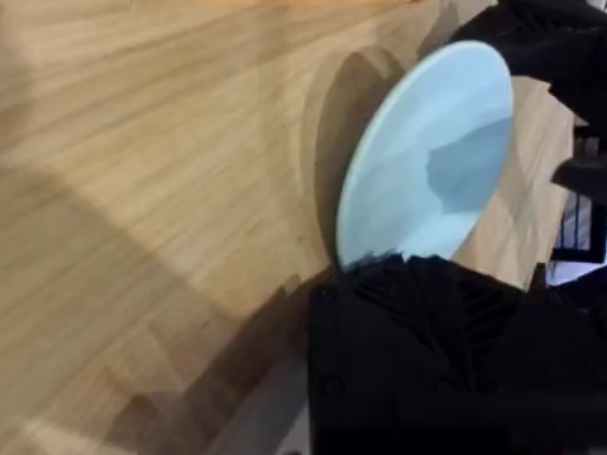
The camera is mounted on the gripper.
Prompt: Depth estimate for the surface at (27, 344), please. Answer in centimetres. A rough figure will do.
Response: The surface at (27, 344) sits about 9 centimetres away.

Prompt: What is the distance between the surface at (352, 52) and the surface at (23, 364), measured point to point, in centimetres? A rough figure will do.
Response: Roughly 15 centimetres in a straight line.

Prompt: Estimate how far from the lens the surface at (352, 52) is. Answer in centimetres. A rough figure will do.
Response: Roughly 18 centimetres from the viewpoint.

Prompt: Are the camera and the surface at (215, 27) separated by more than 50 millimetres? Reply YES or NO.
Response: YES.

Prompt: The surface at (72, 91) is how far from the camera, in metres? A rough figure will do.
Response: 0.09 metres from the camera.

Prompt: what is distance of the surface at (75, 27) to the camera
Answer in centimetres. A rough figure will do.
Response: 9 centimetres or so.

